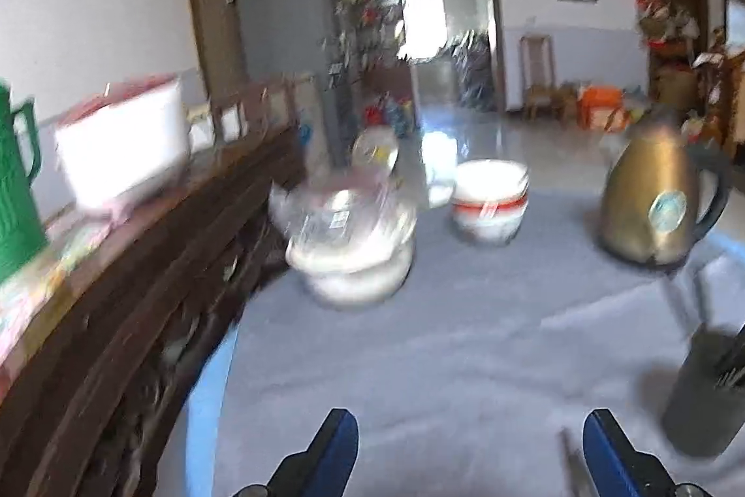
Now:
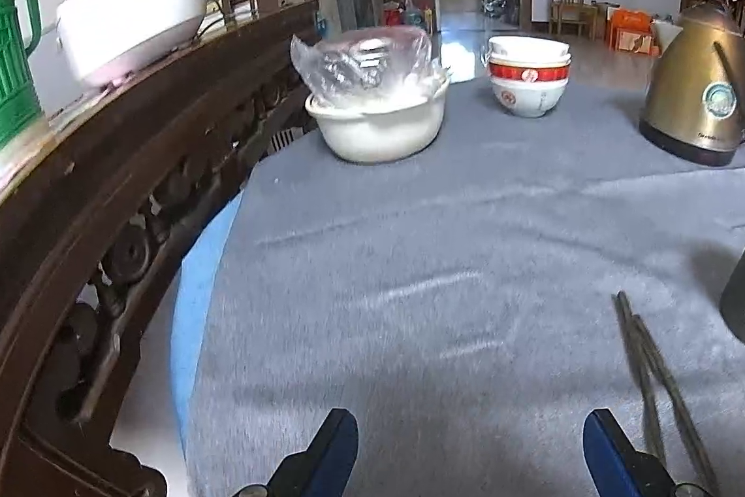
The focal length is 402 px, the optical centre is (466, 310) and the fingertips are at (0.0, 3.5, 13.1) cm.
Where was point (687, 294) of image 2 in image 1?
[631, 418]
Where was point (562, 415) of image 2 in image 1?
out of view
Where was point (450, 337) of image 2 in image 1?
[420, 479]
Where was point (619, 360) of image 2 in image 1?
[560, 495]
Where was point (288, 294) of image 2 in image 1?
[282, 438]
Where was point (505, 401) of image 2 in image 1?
out of view
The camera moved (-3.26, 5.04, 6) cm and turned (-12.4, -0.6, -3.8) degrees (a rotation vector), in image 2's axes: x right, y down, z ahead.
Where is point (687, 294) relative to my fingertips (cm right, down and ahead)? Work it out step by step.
Match in image 1: (631, 418)
Lens distortion: too large to triangulate
Depth ≈ 30.4 cm
Right of the camera ≈ 18.7 cm
Down from the camera ≈ -1.3 cm
From the fingertips = (right, down, depth) - fingertips = (18.7, -1.3, 30.4) - (0.0, 3.5, 13.1) = (18.7, -4.8, 17.3) cm
Would closing now pinch that exact spot? no
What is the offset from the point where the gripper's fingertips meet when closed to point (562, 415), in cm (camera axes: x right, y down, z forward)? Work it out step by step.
Match in image 1: out of view, so can't triangulate
Depth ≈ 24.2 cm
Right of the camera ≈ 6.0 cm
Down from the camera ≈ 6.6 cm
From the fingertips = (right, down, depth) - fingertips = (6.0, 6.6, 24.2) - (0.0, 3.5, 13.1) = (6.0, 3.1, 11.1) cm
Would closing now pinch that exact spot? no
